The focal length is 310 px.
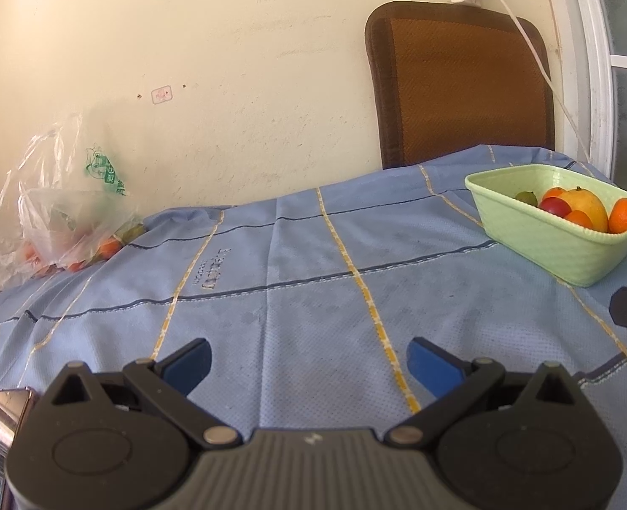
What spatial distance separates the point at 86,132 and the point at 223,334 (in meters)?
0.432

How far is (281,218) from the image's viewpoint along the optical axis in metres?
0.404

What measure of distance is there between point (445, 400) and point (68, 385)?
10.6 cm

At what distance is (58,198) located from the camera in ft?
1.158

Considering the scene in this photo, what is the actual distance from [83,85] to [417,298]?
57.8cm

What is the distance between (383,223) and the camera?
1.094 ft

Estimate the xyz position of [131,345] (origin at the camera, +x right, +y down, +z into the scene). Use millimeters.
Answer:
(-141, 68, 206)

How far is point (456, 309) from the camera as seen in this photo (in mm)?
191

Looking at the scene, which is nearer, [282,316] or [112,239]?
[282,316]

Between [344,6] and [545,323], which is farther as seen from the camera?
[344,6]

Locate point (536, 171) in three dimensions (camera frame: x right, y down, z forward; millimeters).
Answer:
(268, -104, 301)

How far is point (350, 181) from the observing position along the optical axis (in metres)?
0.464

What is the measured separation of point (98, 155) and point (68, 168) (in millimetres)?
57

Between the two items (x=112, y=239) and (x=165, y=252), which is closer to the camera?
(x=165, y=252)

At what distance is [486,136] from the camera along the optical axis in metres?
0.456

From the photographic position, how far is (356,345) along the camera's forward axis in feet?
0.592

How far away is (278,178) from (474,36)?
1.343 feet

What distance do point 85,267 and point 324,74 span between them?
1.475 feet

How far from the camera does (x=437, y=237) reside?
0.286m

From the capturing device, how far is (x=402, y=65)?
15.52 inches

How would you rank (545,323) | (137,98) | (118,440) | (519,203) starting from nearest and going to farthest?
(118,440) < (545,323) < (519,203) < (137,98)

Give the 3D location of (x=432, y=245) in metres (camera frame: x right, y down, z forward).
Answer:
(0.109, -0.010, 0.274)

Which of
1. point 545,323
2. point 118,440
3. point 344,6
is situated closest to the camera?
point 118,440
